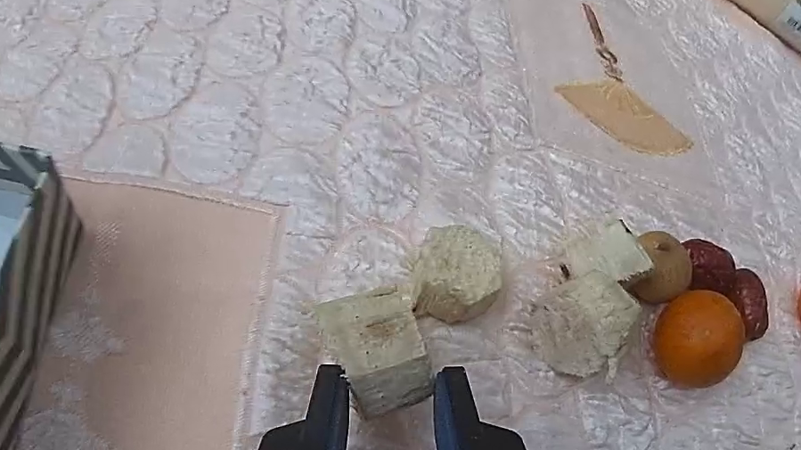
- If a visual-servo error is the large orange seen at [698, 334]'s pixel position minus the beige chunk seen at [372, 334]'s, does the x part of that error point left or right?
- right
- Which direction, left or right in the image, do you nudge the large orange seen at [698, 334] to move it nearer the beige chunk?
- left
